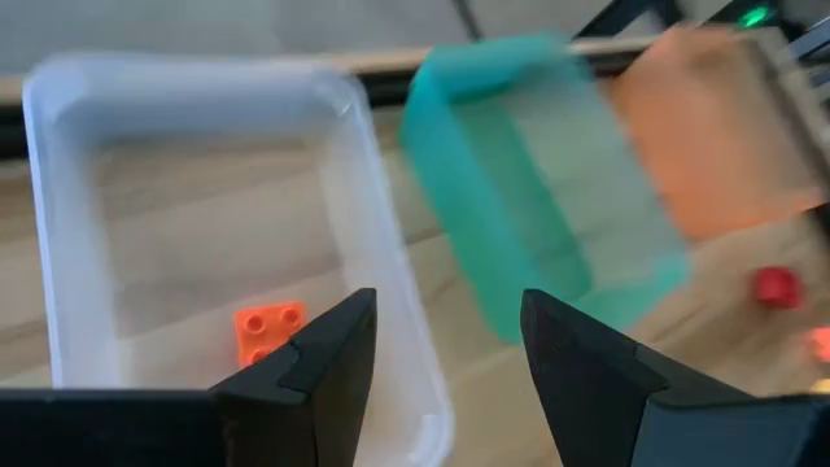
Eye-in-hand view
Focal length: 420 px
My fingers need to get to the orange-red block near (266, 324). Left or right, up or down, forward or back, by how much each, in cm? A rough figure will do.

Left: 8 cm; down: 5 cm; forward: 7 cm.

